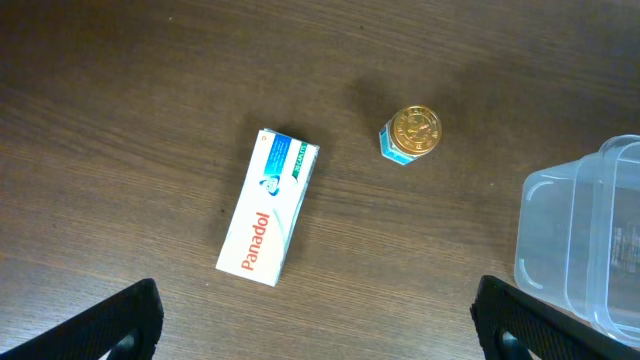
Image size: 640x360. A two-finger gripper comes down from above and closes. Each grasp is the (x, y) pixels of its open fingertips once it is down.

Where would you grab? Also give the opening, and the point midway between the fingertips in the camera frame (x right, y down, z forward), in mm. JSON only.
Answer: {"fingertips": [[233, 195], [309, 218]], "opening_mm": 71, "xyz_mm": [-44, 23, 287]}

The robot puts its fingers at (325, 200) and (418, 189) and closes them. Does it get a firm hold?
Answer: No

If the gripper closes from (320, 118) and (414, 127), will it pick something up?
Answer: No

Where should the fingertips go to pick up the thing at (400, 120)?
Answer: [[382, 112], [427, 165]]

